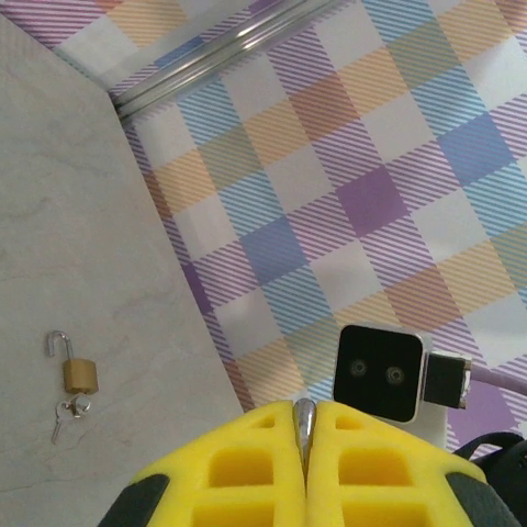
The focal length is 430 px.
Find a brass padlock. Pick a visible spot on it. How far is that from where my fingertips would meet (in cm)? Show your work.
Where the fingertips would meet: pixel (304, 428), depth ≈ 9.3 cm
Brass padlock: pixel (79, 370), depth ≈ 32.5 cm
Ahead = object depth - fingertip depth = 32.5 - 9.3 = 23.2 cm
Right of the fingertips ≈ -16.9 cm
Down from the fingertips ≈ 4.5 cm
Total distance = √(ahead² + right² + down²) = √(23.2² + (-16.9)² + 4.5²) = 29.1 cm
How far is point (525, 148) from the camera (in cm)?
64.9
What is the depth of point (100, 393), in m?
0.35
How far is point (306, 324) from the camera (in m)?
0.69
